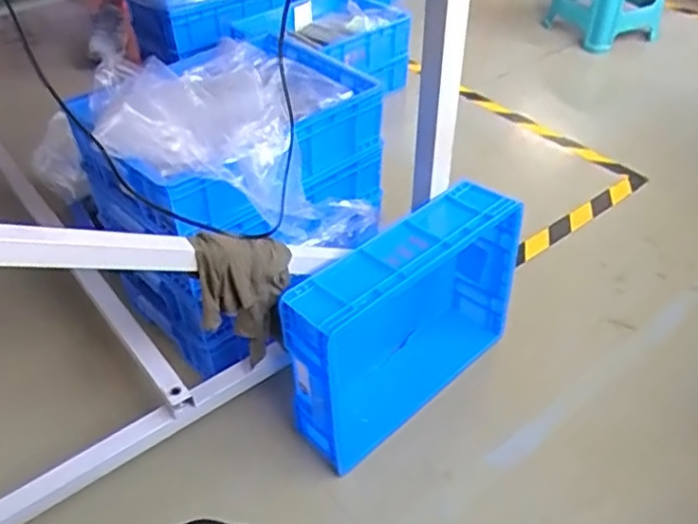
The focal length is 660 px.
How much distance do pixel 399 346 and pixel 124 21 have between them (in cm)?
117.9

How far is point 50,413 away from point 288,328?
486mm

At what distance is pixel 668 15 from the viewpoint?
2.097 metres

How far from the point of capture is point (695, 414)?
1.047 m

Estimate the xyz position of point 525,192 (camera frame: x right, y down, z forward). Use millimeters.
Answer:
(455, -179, 1695)

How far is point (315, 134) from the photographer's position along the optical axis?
946 mm

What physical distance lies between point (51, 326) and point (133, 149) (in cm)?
42.7

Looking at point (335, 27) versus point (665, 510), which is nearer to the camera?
point (665, 510)

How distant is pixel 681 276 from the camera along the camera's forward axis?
1.273m

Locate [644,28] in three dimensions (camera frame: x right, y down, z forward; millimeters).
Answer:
(910, -720, 2032)

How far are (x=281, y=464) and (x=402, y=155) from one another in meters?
0.799

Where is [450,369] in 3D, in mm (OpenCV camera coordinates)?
(173, 183, 1118)

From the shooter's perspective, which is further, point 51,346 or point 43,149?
point 43,149

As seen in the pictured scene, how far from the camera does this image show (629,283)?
4.188 ft

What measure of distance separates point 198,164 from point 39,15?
1139mm

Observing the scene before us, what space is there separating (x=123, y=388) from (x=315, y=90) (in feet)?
1.892

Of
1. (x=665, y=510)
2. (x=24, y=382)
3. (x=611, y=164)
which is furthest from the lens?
(x=611, y=164)

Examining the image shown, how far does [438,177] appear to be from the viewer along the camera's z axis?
0.985m

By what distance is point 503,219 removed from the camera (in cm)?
97.9

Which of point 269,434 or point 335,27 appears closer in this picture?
point 269,434

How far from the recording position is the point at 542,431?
101.3 cm

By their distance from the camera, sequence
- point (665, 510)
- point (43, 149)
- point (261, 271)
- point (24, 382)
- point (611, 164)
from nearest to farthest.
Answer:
point (261, 271)
point (665, 510)
point (24, 382)
point (43, 149)
point (611, 164)

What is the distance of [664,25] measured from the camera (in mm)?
2104
